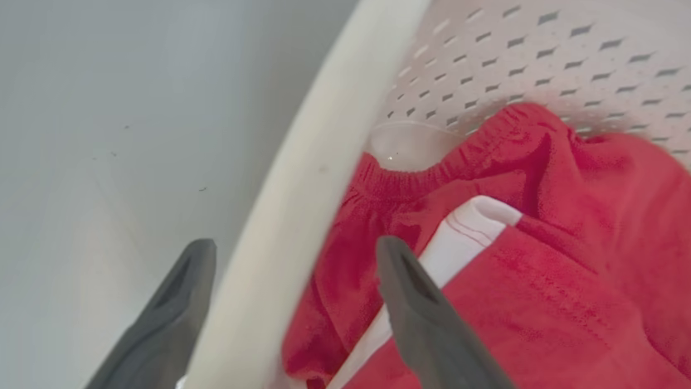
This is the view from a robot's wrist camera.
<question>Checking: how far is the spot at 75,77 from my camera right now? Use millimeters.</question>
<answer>191 millimeters.</answer>
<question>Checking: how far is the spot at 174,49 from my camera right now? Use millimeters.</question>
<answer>202 millimeters.</answer>
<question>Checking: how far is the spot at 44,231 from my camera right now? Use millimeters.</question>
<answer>183 millimeters.</answer>
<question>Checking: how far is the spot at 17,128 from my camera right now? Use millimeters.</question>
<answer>184 millimeters.</answer>
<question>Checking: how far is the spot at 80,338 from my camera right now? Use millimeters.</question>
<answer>182 millimeters.</answer>
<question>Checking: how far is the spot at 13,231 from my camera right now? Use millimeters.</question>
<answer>180 millimeters.</answer>
